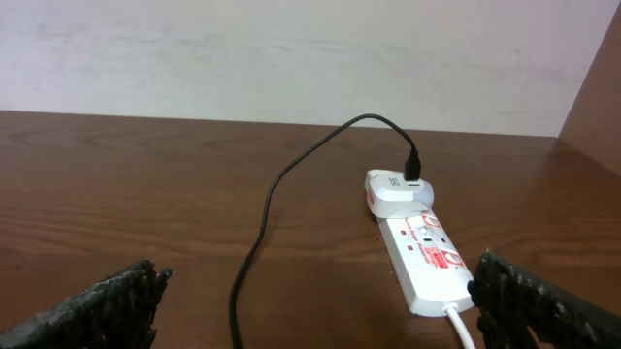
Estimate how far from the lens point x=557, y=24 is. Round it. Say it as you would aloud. Fifty-three centimetres
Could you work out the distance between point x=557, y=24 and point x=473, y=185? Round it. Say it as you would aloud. Thirty-three centimetres
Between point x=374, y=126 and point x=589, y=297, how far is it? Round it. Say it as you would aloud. Forty-two centimetres
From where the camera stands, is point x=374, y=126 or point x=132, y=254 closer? Point x=132, y=254
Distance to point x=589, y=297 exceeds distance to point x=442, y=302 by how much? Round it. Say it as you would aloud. Four centimetres
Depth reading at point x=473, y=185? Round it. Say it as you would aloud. Forty-six centimetres
